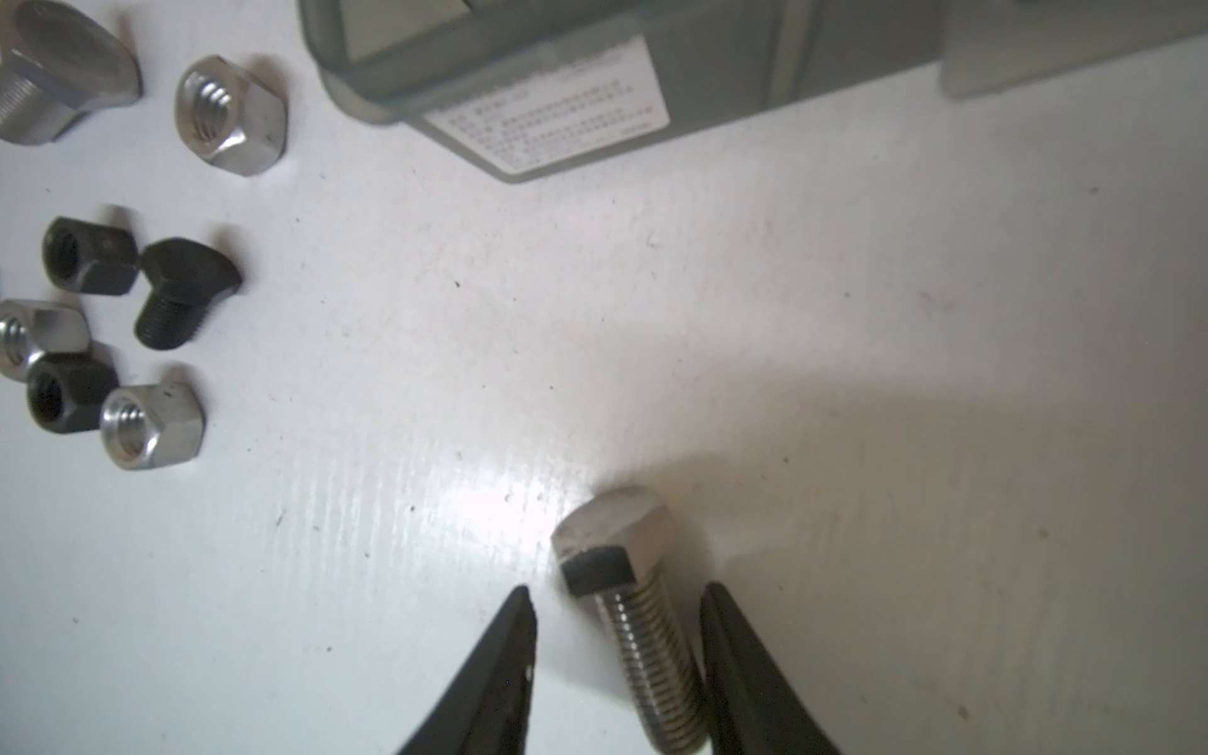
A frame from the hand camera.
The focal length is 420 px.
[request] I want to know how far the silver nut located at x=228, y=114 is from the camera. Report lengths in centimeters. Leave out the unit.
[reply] 11.8
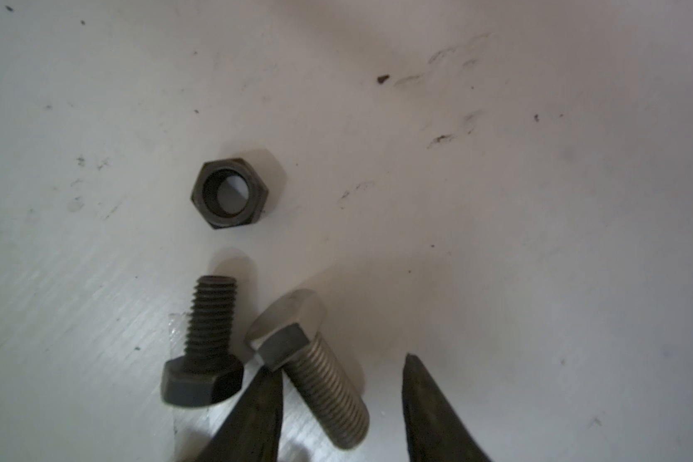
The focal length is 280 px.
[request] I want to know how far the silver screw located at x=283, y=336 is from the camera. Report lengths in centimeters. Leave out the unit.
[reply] 8.4
